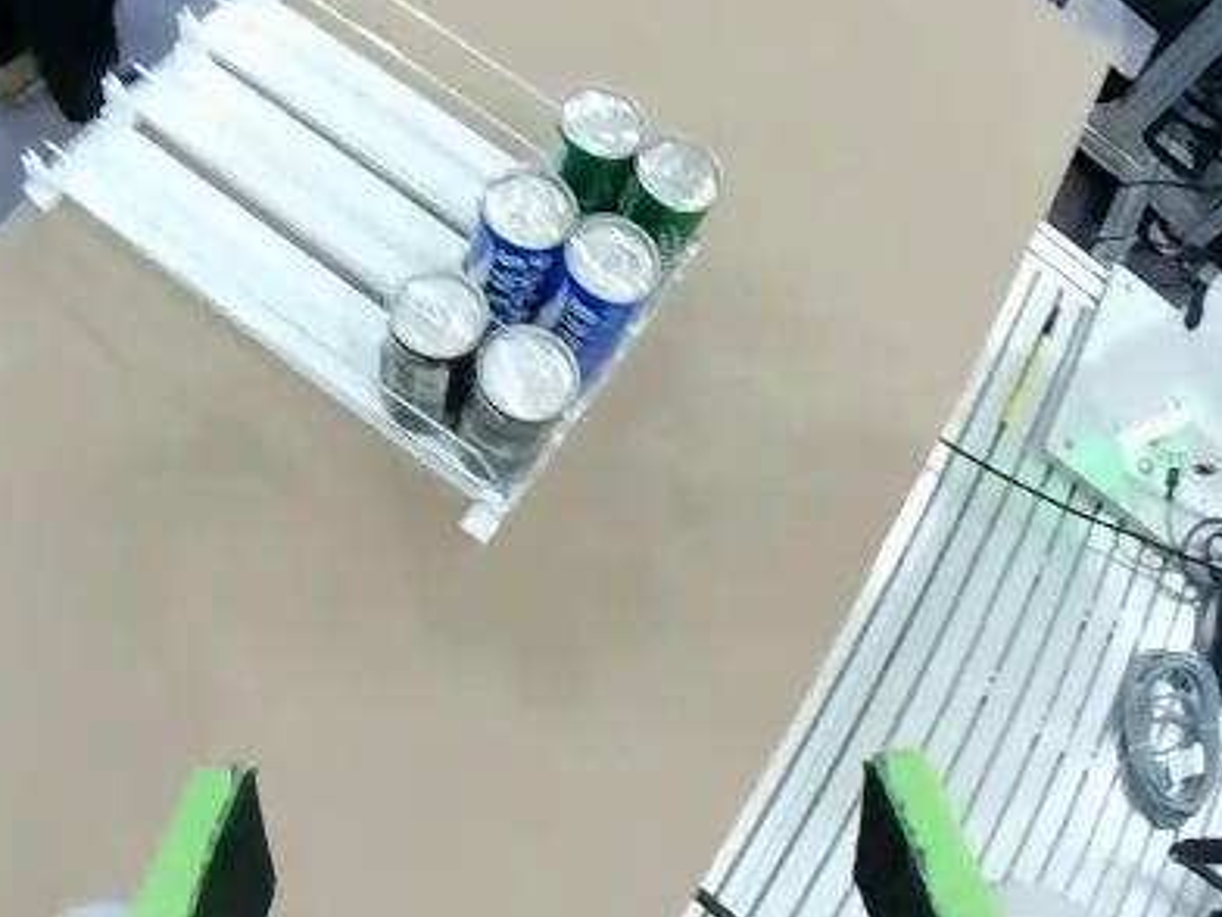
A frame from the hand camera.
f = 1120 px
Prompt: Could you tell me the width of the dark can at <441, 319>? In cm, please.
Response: 4.7

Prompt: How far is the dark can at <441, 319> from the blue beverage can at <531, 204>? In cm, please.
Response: 8.0

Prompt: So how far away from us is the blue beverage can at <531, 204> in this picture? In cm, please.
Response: 59.0

